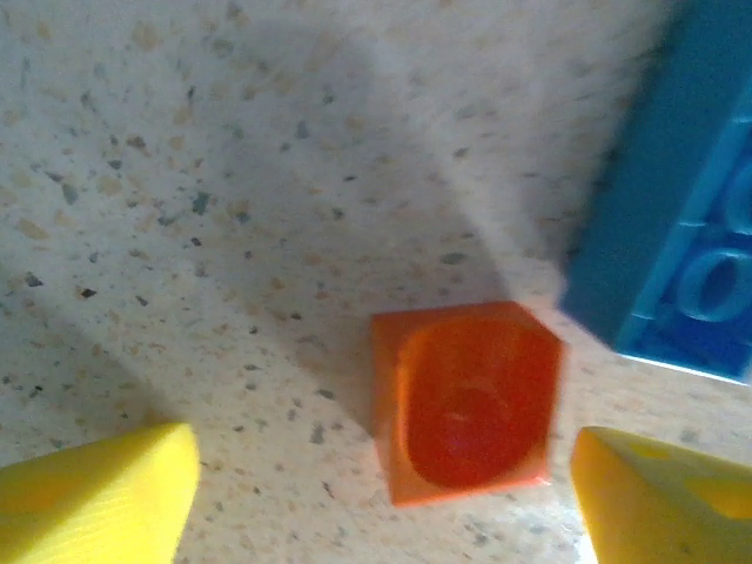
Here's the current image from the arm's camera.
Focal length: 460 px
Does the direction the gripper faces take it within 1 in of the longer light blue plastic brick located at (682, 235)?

No

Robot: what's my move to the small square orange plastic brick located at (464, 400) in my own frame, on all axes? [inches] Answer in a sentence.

My fingers reach the small square orange plastic brick located at (464, 400) once I move 0.7 in to the right, 0.4 in up and 0.2 in forward.

